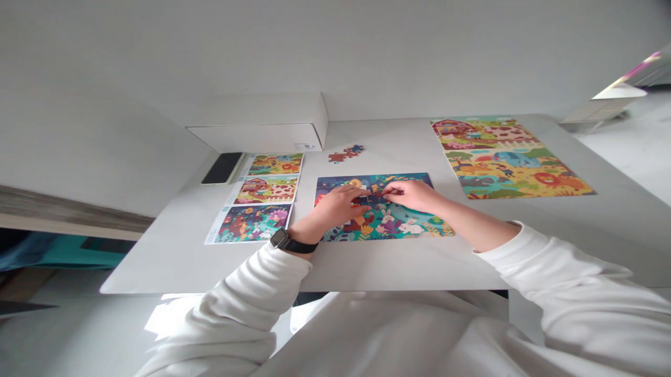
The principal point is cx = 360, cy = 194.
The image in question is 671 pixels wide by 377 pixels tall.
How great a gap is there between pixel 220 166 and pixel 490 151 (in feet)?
2.79

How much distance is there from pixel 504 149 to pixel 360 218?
0.54m

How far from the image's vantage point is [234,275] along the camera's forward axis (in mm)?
263

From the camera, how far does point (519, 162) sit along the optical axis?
0.49 metres

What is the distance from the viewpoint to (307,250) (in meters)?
0.30

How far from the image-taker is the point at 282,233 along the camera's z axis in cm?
29.1

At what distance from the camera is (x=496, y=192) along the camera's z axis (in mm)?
426

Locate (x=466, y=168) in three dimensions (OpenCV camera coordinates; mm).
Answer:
(307, -98, 477)

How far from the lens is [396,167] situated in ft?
1.61

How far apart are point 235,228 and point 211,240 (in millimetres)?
60

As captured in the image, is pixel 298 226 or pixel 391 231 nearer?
pixel 298 226

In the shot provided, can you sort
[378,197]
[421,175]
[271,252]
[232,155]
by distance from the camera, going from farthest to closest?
[232,155] > [421,175] > [378,197] > [271,252]

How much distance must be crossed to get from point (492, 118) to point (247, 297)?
3.161ft

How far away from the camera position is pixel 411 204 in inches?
13.24

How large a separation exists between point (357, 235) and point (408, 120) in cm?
62.1

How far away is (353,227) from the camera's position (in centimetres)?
37.7

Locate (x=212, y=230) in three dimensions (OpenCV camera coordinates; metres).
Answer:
(-0.352, 0.118, 0.391)

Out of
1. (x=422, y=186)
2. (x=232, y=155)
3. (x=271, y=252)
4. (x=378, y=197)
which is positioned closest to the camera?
(x=271, y=252)

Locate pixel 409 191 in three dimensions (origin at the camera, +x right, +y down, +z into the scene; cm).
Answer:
(10.1, -0.5, 34.5)

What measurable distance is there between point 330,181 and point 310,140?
0.19 m

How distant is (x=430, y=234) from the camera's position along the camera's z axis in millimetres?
361

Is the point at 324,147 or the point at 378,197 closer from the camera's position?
the point at 378,197

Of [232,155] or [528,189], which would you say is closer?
[528,189]
